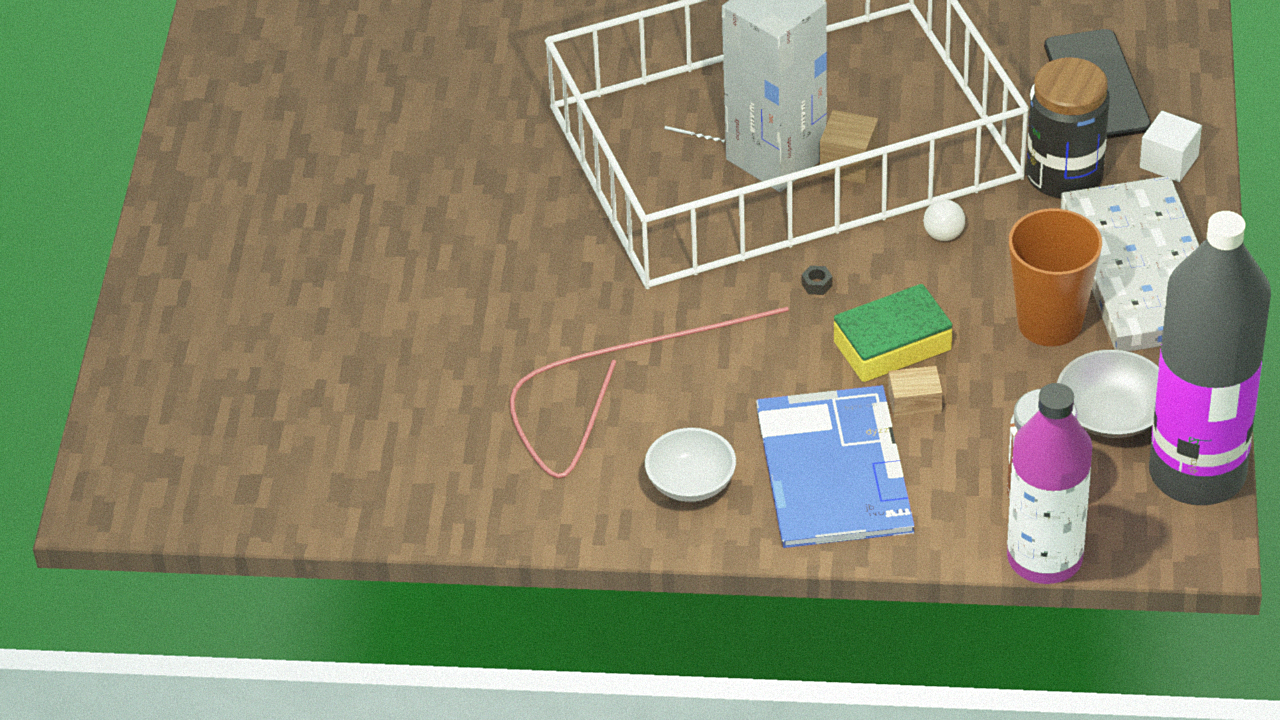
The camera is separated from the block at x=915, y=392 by 3.17 m.
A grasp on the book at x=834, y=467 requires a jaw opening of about 0.12 m.
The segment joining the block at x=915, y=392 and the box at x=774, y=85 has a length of 0.34 m.
